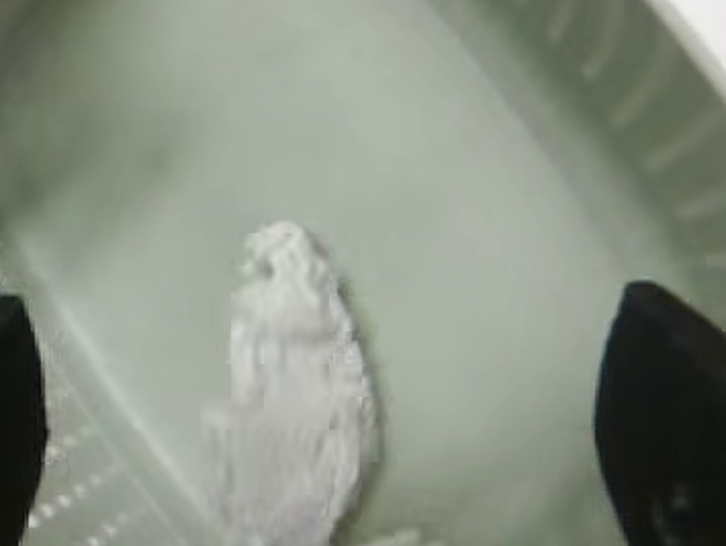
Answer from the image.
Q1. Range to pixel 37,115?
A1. 29.4 cm

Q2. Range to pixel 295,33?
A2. 27.4 cm

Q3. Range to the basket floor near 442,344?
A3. 26.5 cm

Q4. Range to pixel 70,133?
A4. 29.2 cm

